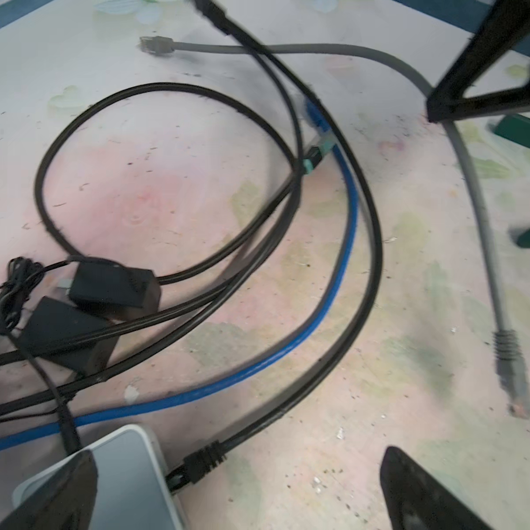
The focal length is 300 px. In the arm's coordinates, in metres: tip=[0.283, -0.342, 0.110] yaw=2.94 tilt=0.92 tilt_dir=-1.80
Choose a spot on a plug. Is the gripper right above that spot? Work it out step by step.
Plug: pixel (113, 291)
Going straight down, the gripper lands at: (228, 454)
Error right in the picture ≈ -0.074 m
Error up in the picture ≈ 0.086 m
Picture right, in the arm's axes = (cos(yaw), sin(yaw)) = (cos(2.94), sin(2.94)) = (-0.980, 0.200)
Picture up, in the arm's axes = (-sin(yaw), cos(yaw)) = (-0.200, -0.980)
Move = error right × picture right + error up × picture up = -0.074 × (-0.980, 0.200) + 0.086 × (-0.200, -0.980) = (0.055, -0.099) m
New position = tip + move = (0.283, -0.342) + (0.055, -0.099) = (0.338, -0.441) m
Distance to move = √(0.055² + (-0.099)²) = 0.113 m
Lined up (within 0.02 m)? 0.113 ≥ 0.02, so no
